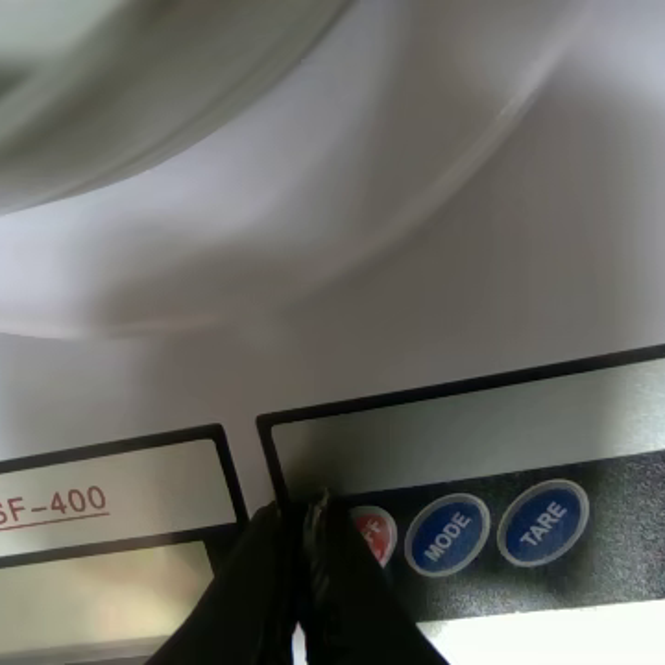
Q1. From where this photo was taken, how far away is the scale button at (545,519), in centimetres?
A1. 8.9

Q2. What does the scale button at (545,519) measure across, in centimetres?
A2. 1.5

